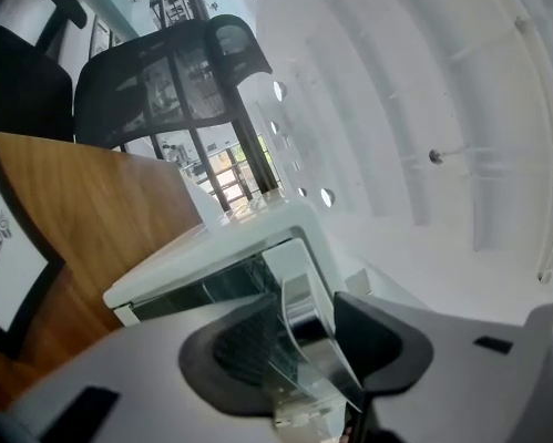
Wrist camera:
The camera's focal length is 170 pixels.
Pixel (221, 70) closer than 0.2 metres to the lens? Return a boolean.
False

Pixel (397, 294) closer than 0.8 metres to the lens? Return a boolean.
False

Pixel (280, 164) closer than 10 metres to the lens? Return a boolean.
True

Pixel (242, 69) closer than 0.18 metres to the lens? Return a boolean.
False

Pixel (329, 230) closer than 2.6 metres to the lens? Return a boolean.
False

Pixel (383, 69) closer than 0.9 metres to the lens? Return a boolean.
False

